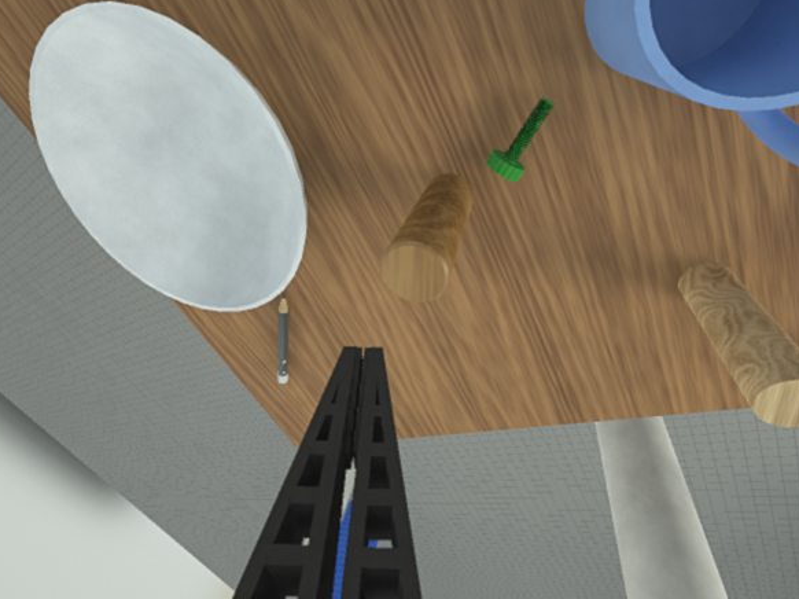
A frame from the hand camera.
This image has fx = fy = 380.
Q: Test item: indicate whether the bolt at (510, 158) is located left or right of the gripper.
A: right
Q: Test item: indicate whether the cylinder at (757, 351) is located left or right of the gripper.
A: right
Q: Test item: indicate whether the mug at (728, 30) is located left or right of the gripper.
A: right
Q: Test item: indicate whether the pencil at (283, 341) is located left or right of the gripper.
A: left
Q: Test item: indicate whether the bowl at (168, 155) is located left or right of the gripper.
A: left
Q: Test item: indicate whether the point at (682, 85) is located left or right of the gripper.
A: right
